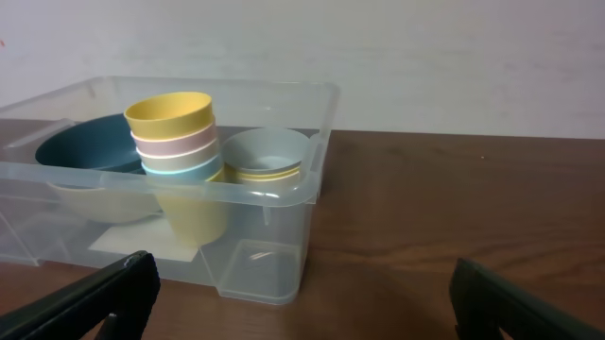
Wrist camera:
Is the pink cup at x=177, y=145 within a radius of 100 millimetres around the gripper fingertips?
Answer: no
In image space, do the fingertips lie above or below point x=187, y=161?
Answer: below
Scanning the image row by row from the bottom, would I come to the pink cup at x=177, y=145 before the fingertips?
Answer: no
